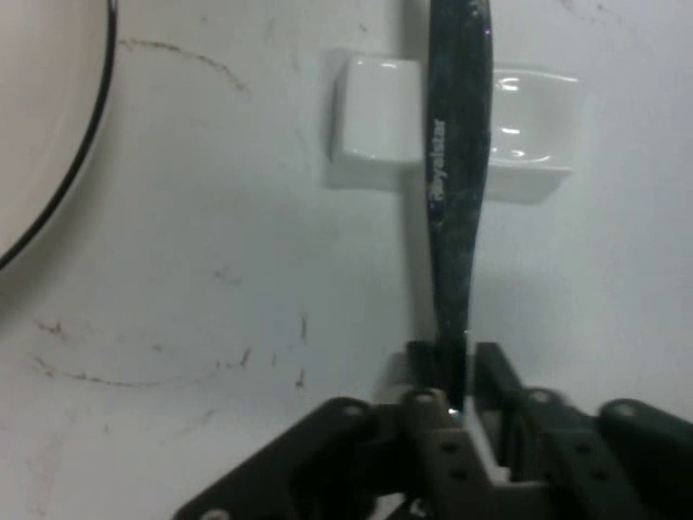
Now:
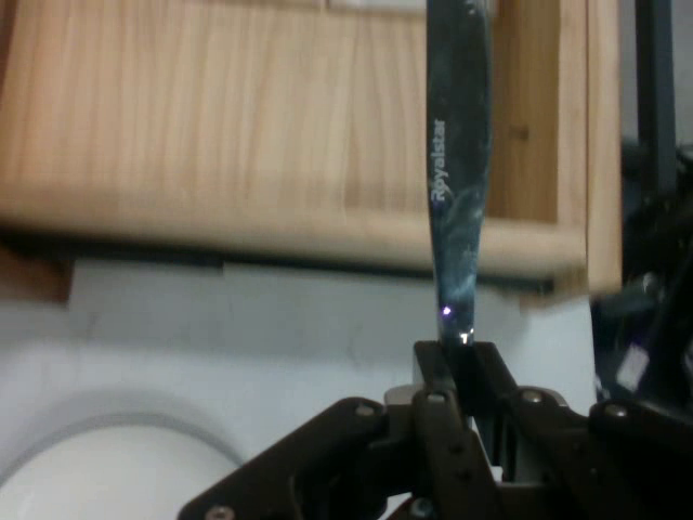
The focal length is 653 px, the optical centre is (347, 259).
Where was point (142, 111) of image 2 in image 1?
out of view
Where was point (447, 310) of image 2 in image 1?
moved
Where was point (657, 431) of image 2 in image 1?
on the gripper
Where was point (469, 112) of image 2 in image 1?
moved
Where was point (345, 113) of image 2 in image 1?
out of view
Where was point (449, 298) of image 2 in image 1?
moved
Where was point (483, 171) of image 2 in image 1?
moved
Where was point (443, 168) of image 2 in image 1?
moved
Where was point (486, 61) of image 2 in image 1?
moved
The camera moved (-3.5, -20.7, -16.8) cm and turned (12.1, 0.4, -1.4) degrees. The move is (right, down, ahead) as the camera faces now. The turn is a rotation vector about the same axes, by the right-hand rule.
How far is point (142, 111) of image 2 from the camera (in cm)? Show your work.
Same point in image 1: out of view, so can't triangulate
Estimated depth ≈ 42.4 cm
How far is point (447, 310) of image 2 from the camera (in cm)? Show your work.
Same point in image 1: it moved, so can't triangulate
Estimated depth ≈ 17.5 cm
